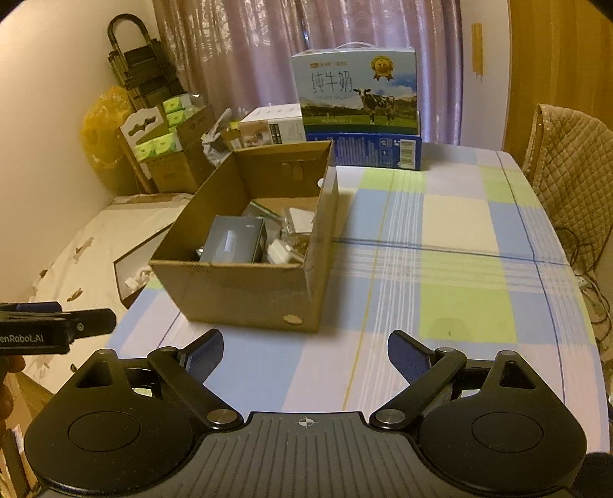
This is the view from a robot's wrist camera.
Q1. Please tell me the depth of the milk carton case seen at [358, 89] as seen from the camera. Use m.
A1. ~0.530 m

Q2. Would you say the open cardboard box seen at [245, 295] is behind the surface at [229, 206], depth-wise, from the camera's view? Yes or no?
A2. no

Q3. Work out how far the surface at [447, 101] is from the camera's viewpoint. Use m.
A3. ~1.216 m

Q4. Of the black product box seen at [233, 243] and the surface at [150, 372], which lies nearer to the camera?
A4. the surface at [150, 372]

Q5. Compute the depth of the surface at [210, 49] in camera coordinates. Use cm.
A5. ~140.3 cm

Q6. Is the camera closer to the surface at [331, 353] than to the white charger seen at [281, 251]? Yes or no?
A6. yes

